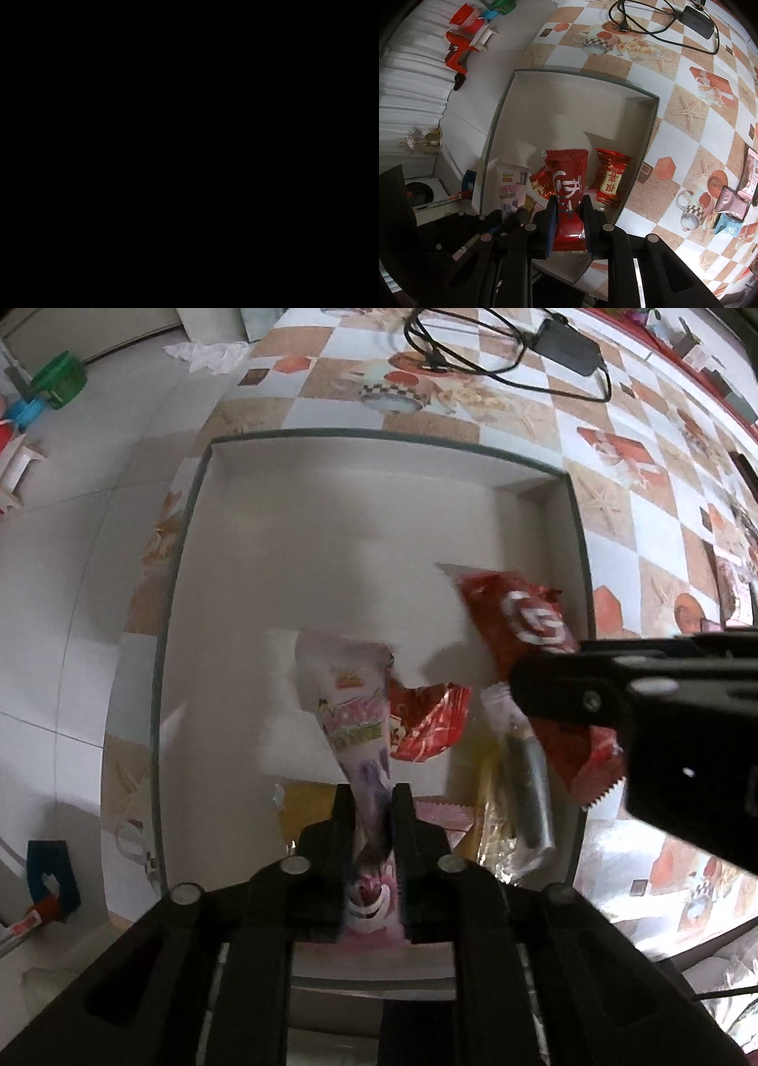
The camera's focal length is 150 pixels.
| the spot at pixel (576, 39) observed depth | 17.4 centimeters. |
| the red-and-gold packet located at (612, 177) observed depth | 14.7 centimeters. |
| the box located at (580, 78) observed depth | 15.7 centimeters. |
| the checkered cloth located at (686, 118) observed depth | 13.7 centimeters. |
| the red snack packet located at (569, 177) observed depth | 11.2 centimeters. |
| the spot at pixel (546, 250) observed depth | 6.8 centimeters. |
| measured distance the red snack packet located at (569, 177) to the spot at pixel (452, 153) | 165.4 centimeters. |
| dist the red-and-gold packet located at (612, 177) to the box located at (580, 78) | 12.2 centimeters. |
